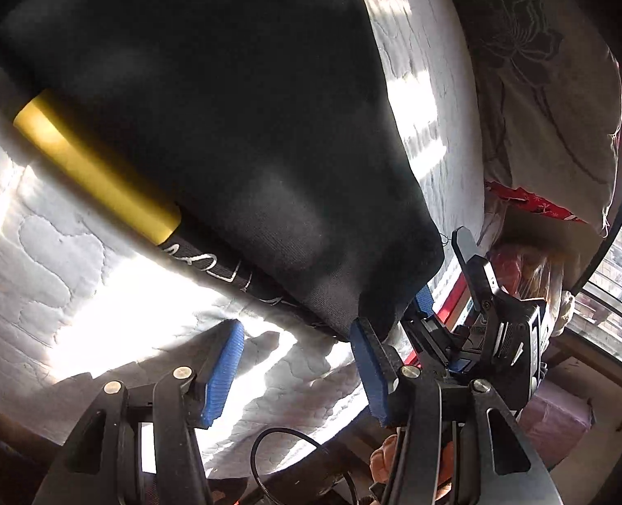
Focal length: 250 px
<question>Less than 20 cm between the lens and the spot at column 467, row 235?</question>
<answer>Yes</answer>
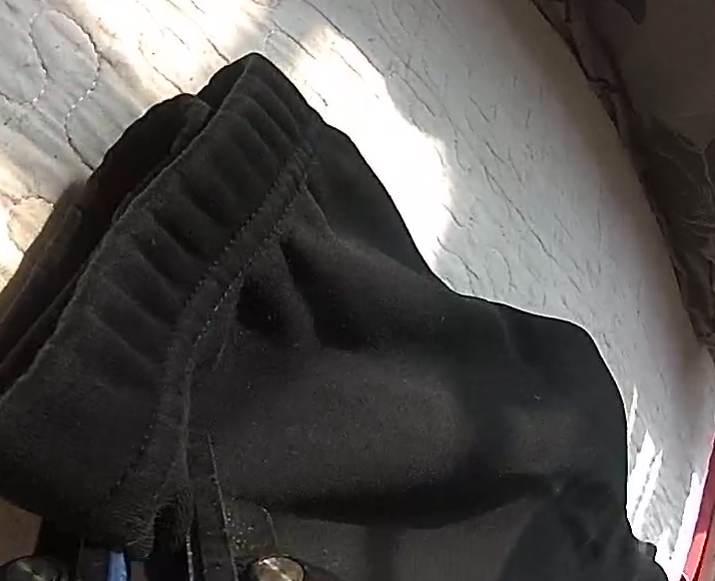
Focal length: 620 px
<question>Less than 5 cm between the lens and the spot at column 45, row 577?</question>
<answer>No</answer>
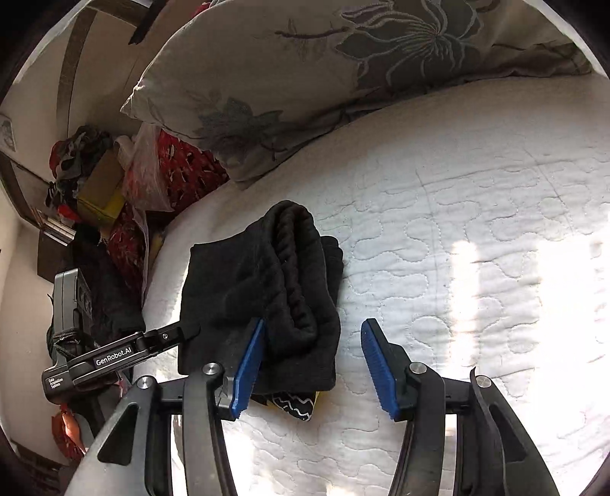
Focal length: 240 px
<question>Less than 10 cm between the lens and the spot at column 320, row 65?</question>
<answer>No</answer>
